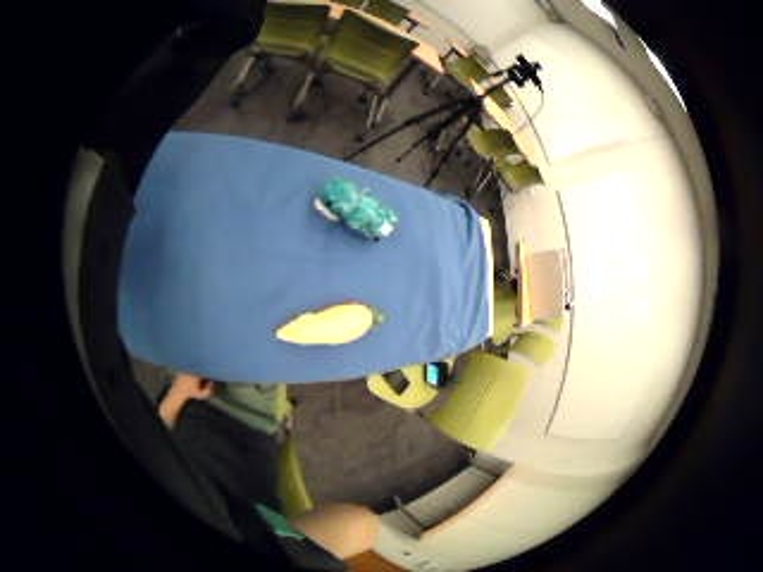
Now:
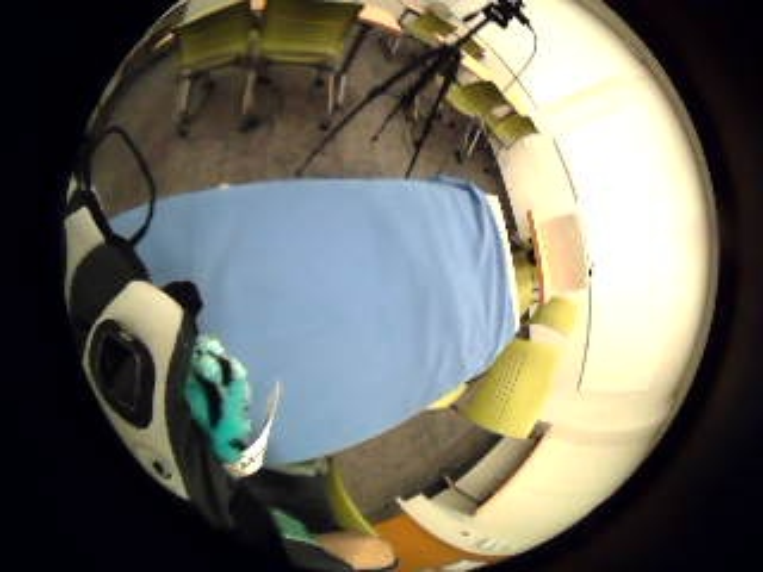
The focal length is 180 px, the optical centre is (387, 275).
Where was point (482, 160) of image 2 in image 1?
[489, 200]
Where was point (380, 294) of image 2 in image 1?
[382, 250]
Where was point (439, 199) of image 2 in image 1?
[438, 204]
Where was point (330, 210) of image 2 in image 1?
[362, 186]
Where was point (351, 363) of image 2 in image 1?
[349, 292]
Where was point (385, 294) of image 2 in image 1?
[386, 251]
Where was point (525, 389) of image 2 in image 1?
[495, 406]
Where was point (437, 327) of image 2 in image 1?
[420, 293]
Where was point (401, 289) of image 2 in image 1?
[398, 253]
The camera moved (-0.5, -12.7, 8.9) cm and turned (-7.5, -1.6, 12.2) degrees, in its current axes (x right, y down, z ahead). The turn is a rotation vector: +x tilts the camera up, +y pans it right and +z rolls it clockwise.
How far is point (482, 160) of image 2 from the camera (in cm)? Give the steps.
Same point in image 1: (489, 200)
Lens distortion: too large to triangulate
Depth ≈ 181.3 cm
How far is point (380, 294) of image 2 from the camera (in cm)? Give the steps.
Same point in image 1: (382, 250)
Lens distortion: small
With the camera's turn undone = (382, 250) rotated by (7.5, 1.6, -12.2) degrees = (379, 227)
Disparity in y = 227 − 294 = -67 px
Pixels from centre = 227 − 275 = -48 px
Depth = (focal length × move down − pixels from centre × move ahead) ÷ disparity = (180 × (-12.7) − (-48) × 8.9) ÷ (-67) = (-2286 − (-427.2)) ÷ (-67) = -1858.8 ÷ (-67) = 27.7 cm
